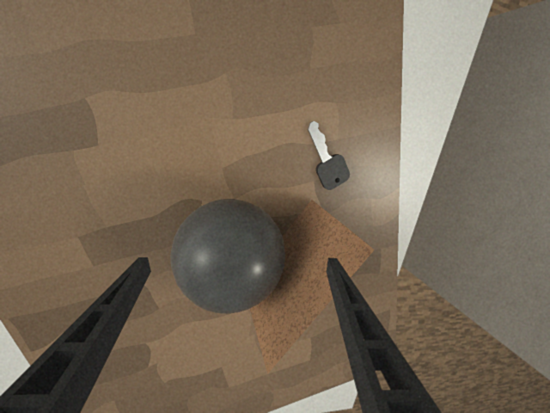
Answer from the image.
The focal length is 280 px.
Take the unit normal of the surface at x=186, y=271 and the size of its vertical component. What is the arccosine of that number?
about 50°

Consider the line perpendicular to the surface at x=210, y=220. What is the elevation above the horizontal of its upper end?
about 25°

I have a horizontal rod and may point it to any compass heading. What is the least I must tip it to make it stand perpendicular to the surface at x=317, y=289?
about 0°

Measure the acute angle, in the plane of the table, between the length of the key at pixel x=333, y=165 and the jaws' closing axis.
about 61°

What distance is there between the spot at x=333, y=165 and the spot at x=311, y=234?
about 5 cm

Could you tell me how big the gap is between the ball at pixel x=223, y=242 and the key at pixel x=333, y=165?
about 5 cm

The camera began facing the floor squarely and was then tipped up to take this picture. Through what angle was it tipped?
about 25°

